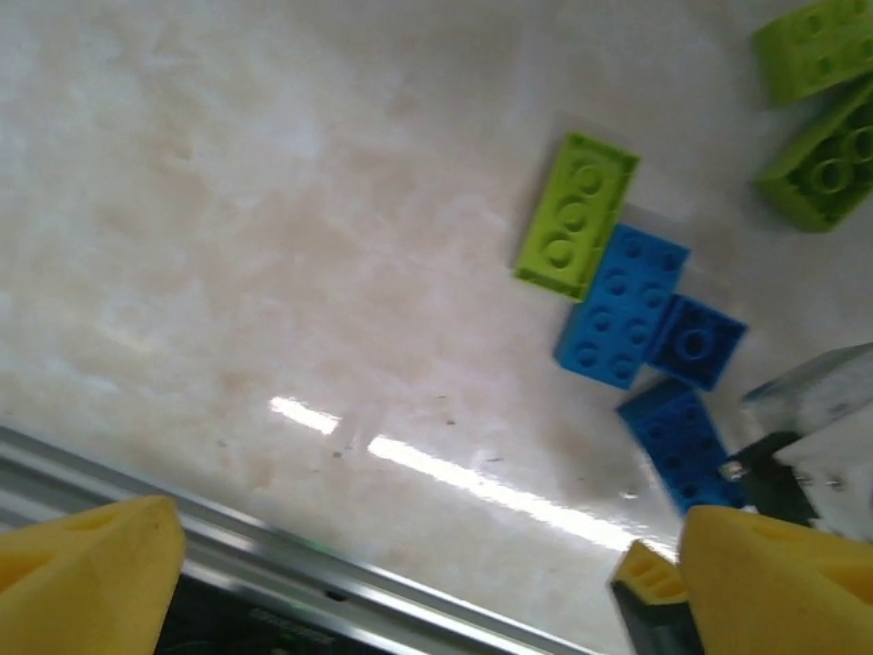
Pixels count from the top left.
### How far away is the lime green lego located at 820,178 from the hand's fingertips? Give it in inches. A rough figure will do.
9 in

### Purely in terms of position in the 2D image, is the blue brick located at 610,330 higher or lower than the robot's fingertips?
higher

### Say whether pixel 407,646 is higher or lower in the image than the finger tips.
lower

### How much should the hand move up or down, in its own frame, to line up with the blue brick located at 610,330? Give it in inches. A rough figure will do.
down by 1 in

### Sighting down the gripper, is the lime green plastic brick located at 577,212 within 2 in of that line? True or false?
false

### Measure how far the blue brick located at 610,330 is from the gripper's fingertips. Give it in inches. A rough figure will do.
6 in

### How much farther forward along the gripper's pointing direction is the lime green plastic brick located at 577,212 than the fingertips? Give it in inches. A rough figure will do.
6 in

